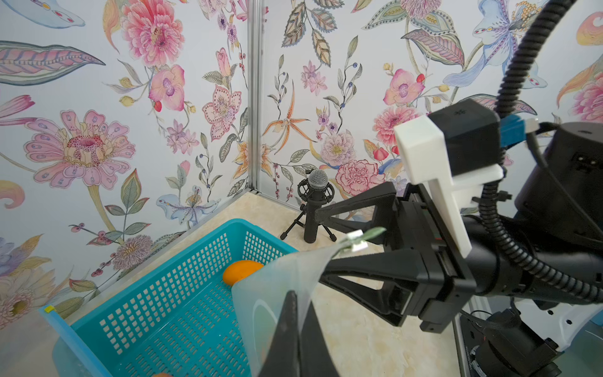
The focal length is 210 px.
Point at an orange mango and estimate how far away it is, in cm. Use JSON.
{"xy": [241, 270], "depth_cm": 47.5}
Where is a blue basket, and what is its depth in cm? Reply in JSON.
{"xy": [146, 293], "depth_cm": 38.2}
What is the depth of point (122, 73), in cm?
39.9
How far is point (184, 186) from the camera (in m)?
0.600
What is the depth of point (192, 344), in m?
0.393
